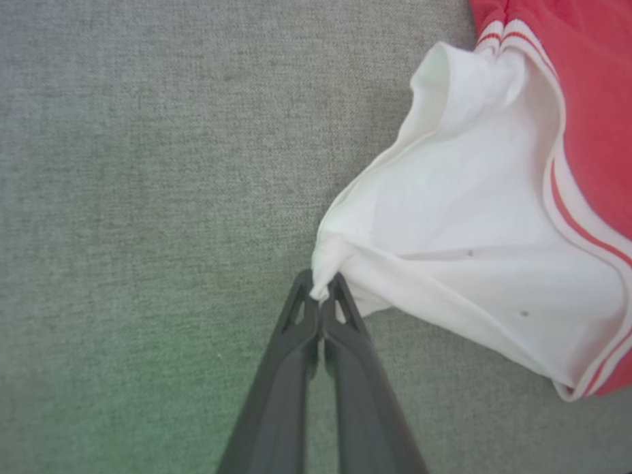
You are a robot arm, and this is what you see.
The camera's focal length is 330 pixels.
<question>How far off is the surface at 475,391 from the surface at 408,344?</question>
<answer>Roughly 3.1cm.</answer>
<question>What's the depth to the surface at 129,97?</question>
<answer>Roughly 11.4cm.</answer>
<question>Guess how far the surface at 416,422 is from the lens.</question>
<answer>Roughly 11.2cm.</answer>
<question>Give the depth of the surface at 475,391 relative to the camera.</question>
<answer>Roughly 11.6cm.</answer>
